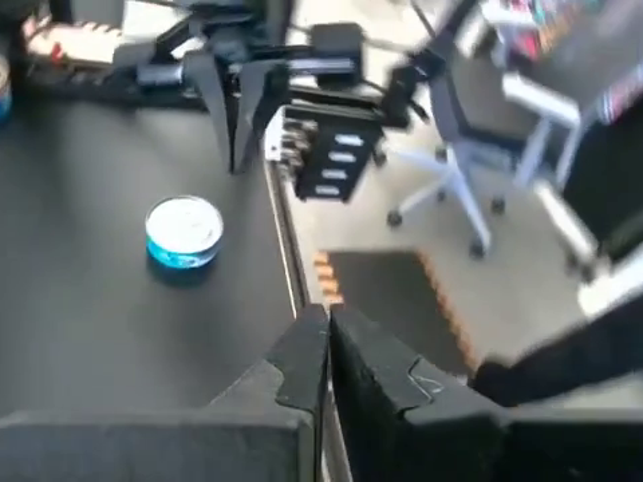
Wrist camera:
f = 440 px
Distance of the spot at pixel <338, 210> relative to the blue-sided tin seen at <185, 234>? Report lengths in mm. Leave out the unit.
1353

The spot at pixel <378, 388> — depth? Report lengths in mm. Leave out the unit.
67

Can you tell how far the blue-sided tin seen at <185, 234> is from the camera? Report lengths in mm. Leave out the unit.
472

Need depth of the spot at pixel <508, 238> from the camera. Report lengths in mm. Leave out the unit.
2019

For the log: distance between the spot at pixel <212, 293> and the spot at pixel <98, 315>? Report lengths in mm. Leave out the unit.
119

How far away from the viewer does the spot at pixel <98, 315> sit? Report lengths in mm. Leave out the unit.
421

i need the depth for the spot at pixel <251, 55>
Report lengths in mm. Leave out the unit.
315

